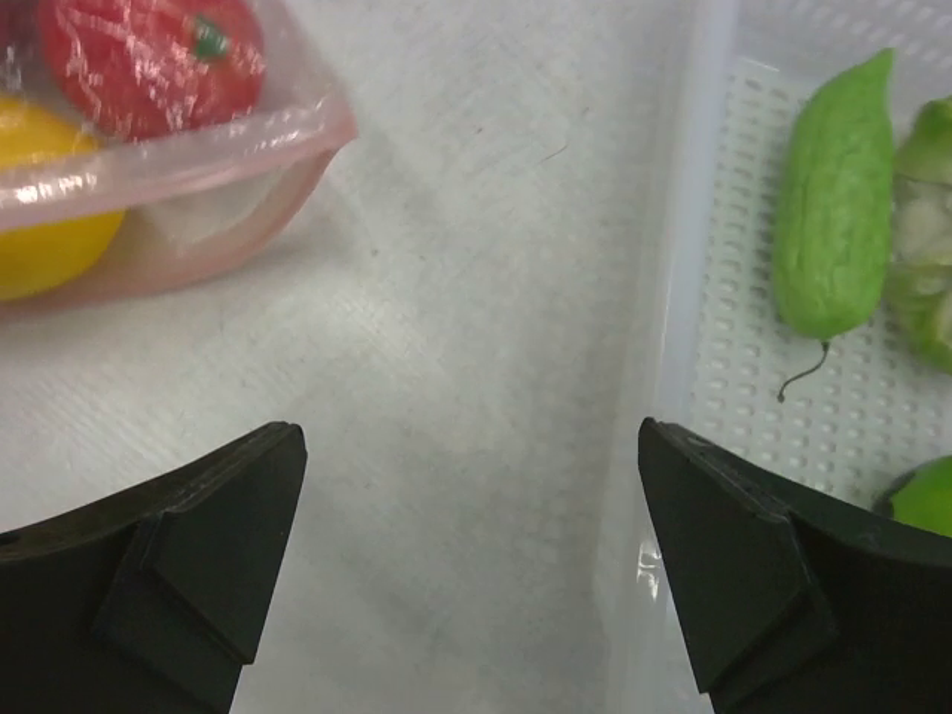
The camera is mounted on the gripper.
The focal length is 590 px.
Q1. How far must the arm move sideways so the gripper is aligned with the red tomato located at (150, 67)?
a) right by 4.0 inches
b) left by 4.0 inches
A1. b)

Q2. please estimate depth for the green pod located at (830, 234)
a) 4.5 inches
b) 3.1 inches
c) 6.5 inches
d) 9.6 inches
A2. d)

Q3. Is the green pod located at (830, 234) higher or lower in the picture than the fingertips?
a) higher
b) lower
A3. a)

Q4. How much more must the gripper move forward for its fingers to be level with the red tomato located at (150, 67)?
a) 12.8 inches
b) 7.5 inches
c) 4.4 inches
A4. c)

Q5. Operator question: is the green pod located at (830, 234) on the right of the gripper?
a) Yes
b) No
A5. a)

